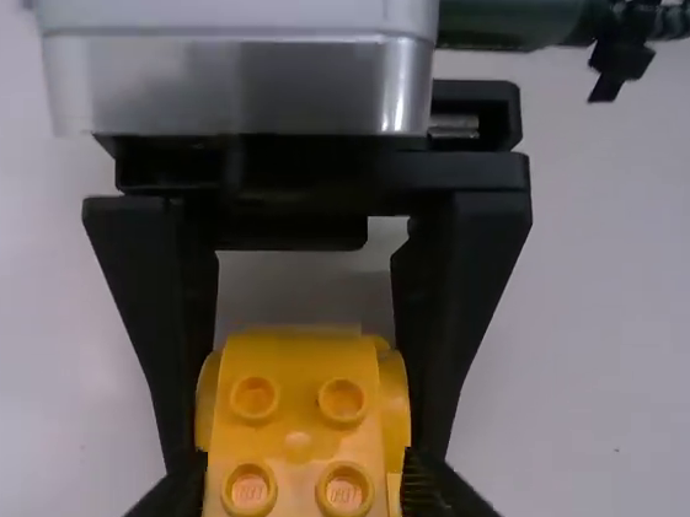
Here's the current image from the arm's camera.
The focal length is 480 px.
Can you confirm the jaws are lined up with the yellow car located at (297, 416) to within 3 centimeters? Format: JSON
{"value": true}

